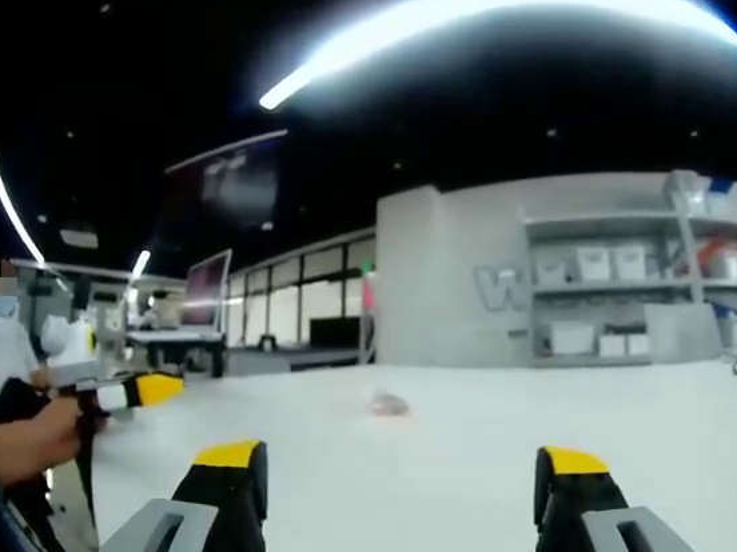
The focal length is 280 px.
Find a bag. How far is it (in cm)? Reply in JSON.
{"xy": [386, 406], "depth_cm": 46.1}
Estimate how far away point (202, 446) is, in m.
0.251
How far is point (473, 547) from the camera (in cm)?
12.7
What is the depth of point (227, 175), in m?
0.704
